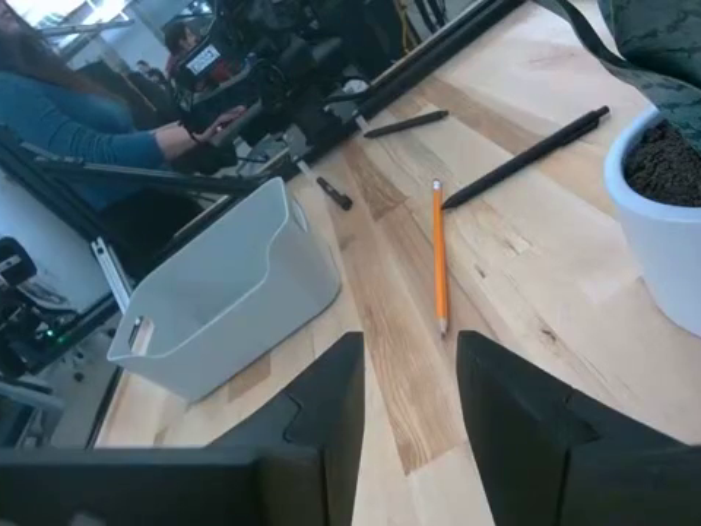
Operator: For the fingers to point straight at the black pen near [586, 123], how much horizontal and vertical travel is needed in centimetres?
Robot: Right 16 cm, then up 3 cm
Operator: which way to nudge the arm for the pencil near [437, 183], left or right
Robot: Right
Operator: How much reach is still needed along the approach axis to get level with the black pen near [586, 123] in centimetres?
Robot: ~28 cm
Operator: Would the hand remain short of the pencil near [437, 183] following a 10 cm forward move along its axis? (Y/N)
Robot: Y
